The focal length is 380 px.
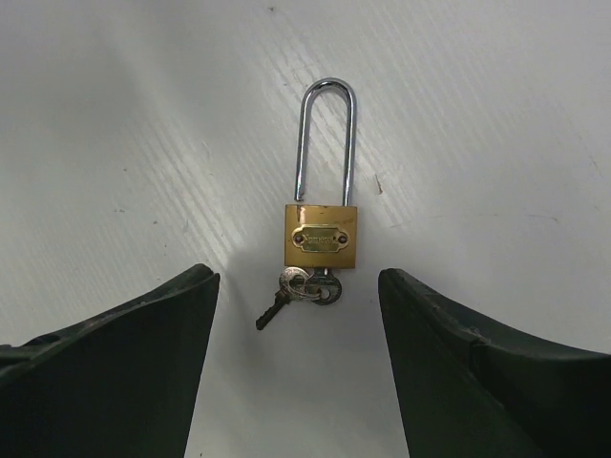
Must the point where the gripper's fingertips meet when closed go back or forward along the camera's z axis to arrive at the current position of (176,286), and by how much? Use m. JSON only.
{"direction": "back", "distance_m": 0.036}

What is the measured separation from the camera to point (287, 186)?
16.5 centimetres

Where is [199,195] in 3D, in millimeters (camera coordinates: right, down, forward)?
(-47, -14, 168)

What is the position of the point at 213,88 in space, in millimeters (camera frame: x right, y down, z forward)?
(-40, -61, 166)

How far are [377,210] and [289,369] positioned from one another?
3.20 inches

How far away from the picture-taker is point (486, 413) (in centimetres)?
6.5

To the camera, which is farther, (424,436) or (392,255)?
(392,255)

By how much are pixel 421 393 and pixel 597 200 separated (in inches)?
4.71

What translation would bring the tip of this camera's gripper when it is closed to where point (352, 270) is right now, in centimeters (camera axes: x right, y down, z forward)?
(2.4, 0.1, 1.5)

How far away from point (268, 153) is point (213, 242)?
0.047m

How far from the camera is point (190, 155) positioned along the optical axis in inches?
6.61

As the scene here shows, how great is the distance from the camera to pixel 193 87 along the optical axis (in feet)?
0.546

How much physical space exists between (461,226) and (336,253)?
5.5cm

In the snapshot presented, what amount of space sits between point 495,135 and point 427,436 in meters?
0.121

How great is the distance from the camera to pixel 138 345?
0.263 ft

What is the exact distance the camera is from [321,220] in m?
0.153

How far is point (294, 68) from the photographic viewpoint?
16.2cm

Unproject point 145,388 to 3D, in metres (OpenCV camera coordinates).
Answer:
(-0.035, 0.036, 0.083)

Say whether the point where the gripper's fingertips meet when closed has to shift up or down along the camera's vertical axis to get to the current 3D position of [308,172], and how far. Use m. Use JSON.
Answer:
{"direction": "up", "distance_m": 0.042}

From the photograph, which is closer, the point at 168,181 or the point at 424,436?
the point at 424,436

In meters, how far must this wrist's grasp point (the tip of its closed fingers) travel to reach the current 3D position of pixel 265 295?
0.026

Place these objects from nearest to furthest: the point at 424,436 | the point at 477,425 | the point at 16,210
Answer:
1. the point at 477,425
2. the point at 424,436
3. the point at 16,210

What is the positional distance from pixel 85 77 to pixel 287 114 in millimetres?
96

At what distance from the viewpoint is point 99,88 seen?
0.170 metres

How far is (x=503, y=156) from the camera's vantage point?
0.156 metres

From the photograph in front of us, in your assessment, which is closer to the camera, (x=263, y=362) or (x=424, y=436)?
(x=424, y=436)

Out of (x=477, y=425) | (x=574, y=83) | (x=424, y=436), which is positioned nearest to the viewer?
(x=477, y=425)
